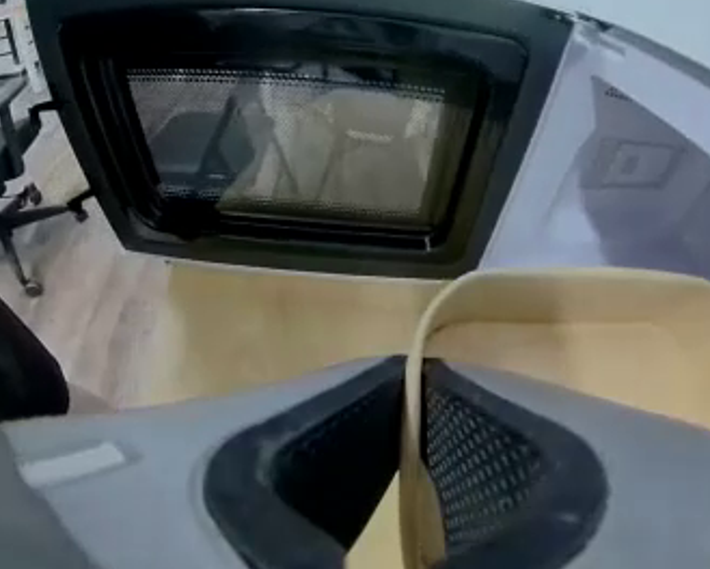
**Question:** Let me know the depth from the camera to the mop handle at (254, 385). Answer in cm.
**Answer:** Not in view

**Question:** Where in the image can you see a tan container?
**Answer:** (611, 348)

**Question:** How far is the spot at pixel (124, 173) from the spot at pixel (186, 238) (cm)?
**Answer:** 8

